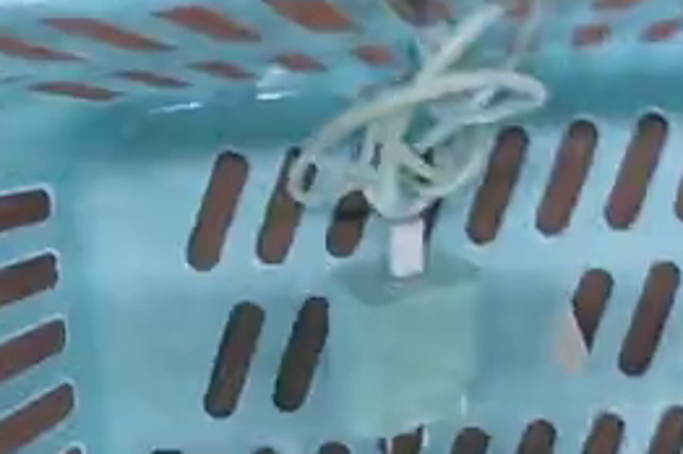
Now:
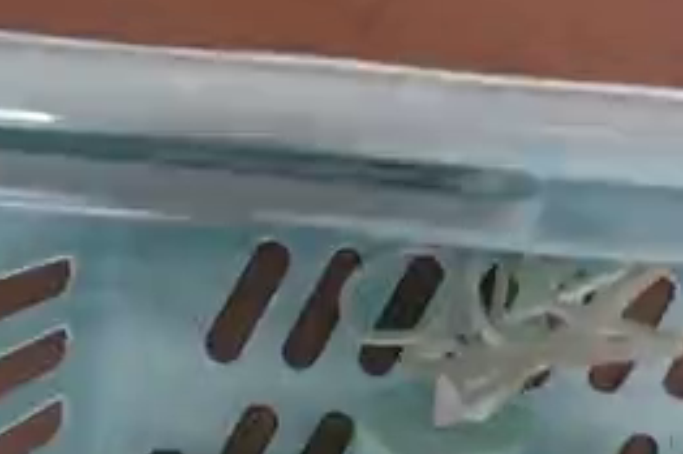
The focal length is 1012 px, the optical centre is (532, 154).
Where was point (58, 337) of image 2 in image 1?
[49, 260]
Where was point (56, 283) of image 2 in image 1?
[39, 213]
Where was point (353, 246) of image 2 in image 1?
[298, 143]
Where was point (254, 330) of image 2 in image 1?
[227, 235]
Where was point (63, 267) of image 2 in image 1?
[42, 196]
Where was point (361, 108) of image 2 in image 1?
out of view
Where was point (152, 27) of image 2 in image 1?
out of view
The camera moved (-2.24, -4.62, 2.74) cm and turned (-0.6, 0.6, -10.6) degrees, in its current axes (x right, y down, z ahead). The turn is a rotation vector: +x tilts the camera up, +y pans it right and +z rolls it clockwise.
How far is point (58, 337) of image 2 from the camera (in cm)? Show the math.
In image 1: (49, 260)
Lens distortion: small
Without the rotation = (49, 260) rotated by (0.6, -0.6, 10.6) degrees = (26, 158)
Parallax in y = 158 - 337 = -179 px
Pixels from centre = 158 - 154 = 4 px
Depth = (focal length × move down - pixels from centre × move ahead) / parallax = (1012 × (-4.62) - 4 × 2.74) / (-179) = (-4675.44 - 10.96) / (-179) = -4686.4 / (-179) = 26.2 cm
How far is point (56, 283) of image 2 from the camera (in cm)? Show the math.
In image 1: (39, 213)
Lens distortion: small
Without the rotation = (39, 213) rotated by (0.6, -0.6, 10.6) degrees = (24, 110)
Parallax in y = 110 - 283 = -173 px
Pixels from centre = 110 - 154 = -44 px
Depth = (focal length × move down - pixels from centre × move ahead) / parallax = (1012 × (-4.62) - (-44) × 2.74) / (-173) = (-4675.44 - (-120.56)) / (-173) = -4554.88 / (-173) = 26.3 cm
